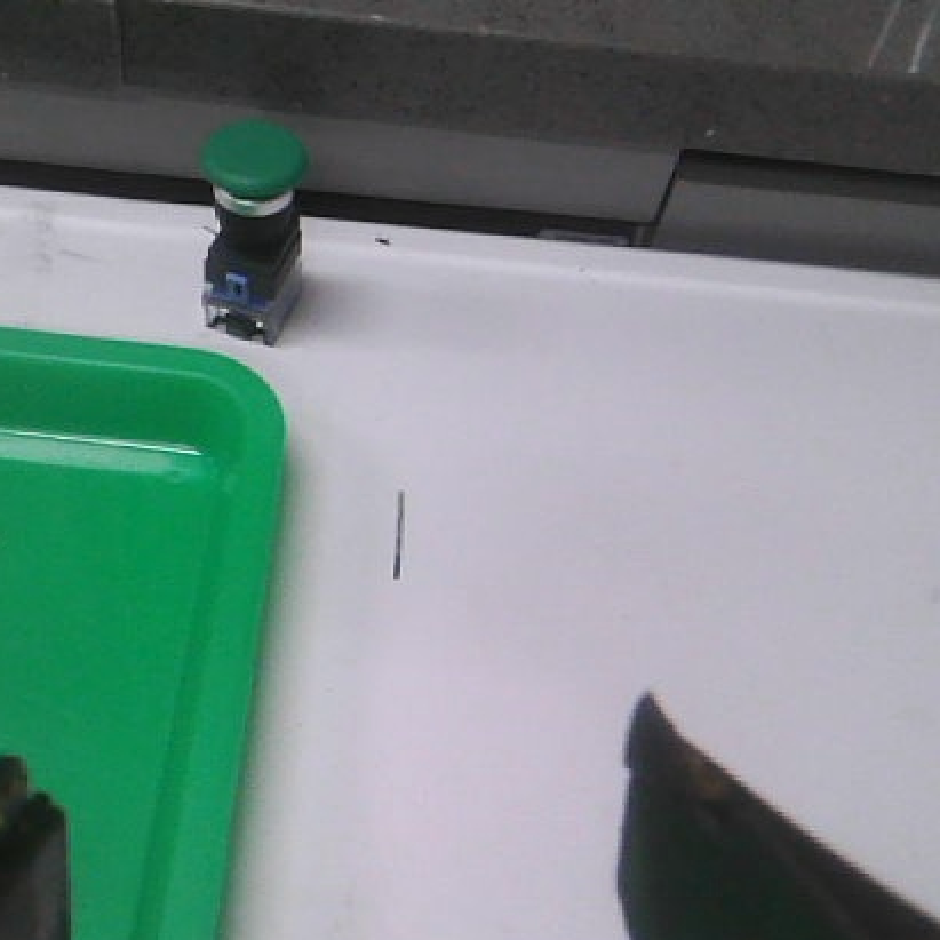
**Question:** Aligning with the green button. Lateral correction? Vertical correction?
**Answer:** left by 2.5 cm / up by 5.1 cm

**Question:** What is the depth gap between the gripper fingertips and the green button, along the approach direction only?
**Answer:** 31.7 cm

